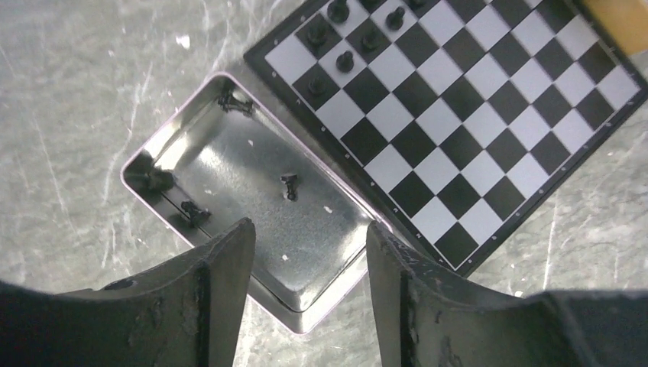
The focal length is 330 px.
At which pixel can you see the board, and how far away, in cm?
[474,130], 30.3 cm

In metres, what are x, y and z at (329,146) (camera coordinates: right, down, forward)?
(0.006, -0.034, 0.292)

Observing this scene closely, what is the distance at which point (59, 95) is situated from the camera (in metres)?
0.285

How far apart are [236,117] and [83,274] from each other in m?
0.194

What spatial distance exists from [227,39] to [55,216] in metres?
0.218

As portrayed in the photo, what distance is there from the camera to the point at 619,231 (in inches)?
13.22

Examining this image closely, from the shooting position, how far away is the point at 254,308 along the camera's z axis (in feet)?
0.991

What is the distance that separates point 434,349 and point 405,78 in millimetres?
274

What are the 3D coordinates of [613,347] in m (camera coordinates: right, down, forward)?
(0.027, 0.015, 0.030)

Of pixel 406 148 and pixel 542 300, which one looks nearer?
pixel 542 300

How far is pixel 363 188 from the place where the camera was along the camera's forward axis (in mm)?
295

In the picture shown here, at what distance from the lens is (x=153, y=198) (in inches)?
10.39

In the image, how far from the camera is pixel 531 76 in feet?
1.012

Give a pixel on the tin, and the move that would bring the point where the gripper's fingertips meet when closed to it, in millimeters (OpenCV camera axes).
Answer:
(230, 146), offset (-77, -53, 148)

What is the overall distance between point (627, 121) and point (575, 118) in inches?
2.97

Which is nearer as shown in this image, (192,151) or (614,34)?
(192,151)

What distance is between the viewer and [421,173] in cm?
29.9

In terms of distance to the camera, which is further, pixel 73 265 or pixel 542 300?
pixel 73 265

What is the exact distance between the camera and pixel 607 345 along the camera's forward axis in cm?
3.0
